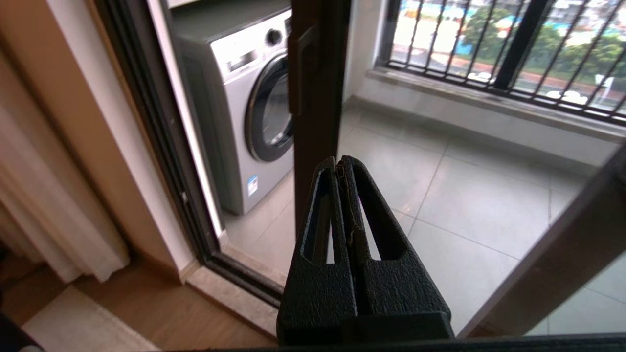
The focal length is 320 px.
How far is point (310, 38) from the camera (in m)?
0.471
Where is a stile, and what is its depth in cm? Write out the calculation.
Location: (317, 108)
Edge pixels: (292, 116), (340, 120)
Size in pixels = sqrt((340 - 292)**2 + (120 - 116)**2) = 48 px
True size ~ 8.5 cm
Distance from the camera = focal length * true size / size in pixels = 320 * 8.5 / 48 = 56.7 cm
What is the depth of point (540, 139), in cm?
188.2
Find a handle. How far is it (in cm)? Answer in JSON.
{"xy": [299, 73], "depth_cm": 50.6}
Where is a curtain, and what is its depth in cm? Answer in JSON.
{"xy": [48, 205], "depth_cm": 103.3}
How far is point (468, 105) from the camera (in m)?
1.965
